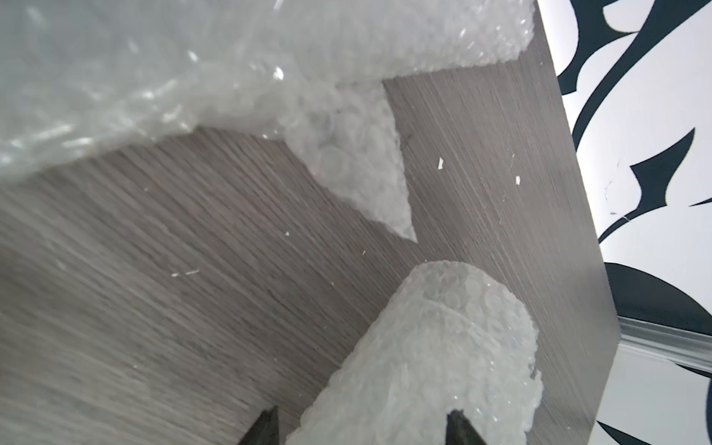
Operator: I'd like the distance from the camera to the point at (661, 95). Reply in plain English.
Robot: The range from the camera to the point at (661, 95) is 294 mm.
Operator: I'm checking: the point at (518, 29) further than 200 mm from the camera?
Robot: No
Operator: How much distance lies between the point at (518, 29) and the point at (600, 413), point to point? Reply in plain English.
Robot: As the crow flies, the point at (518, 29) to the point at (600, 413) is 599 mm.
